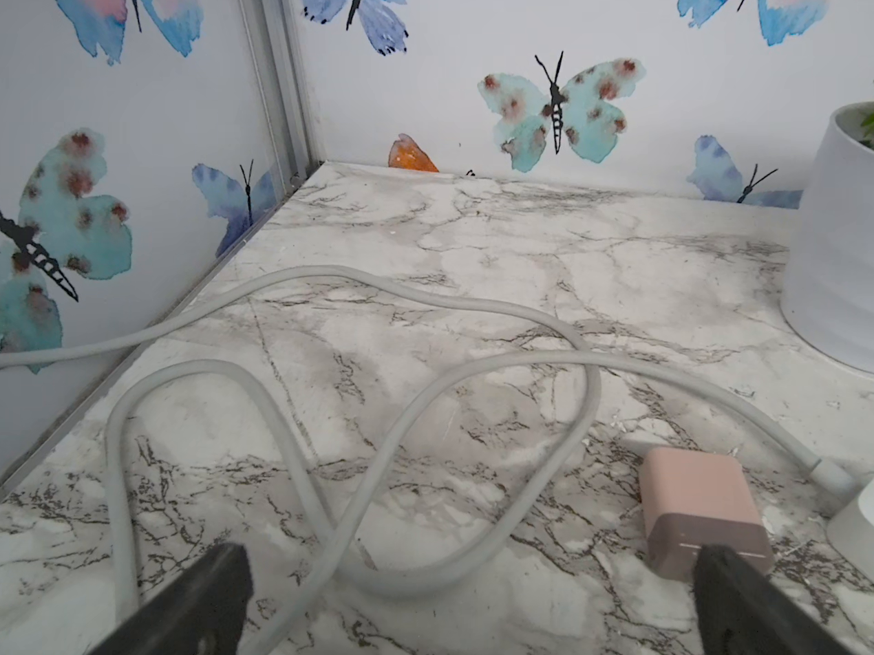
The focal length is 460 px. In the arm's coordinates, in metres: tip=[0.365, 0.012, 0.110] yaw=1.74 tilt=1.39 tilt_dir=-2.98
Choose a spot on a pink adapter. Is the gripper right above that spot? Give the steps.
Pink adapter: pixel (704, 516)
Where the gripper would land: below the picture
Offset right in the picture ≈ 0.099 m
Offset up in the picture ≈ 0.054 m
Picture right, in the arm's axes = (cos(yaw), sin(yaw)) = (cos(1.74), sin(1.74)) = (-0.168, 0.986)
Picture up, in the arm's axes = (-sin(yaw), cos(yaw)) = (-0.986, -0.168)
Move = offset right × picture right + offset up × picture up = 0.099 × (-0.168, 0.986) + 0.054 × (-0.986, -0.168) = (-0.070, 0.089) m
Goal = tip + move = (0.365, 0.012) + (-0.070, 0.089) = (0.295, 0.101) m
Distance to move = √((-0.070)² + 0.089²) = 0.113 m
Lined up (within 0.02 m)? 0.113 ≥ 0.02, so no
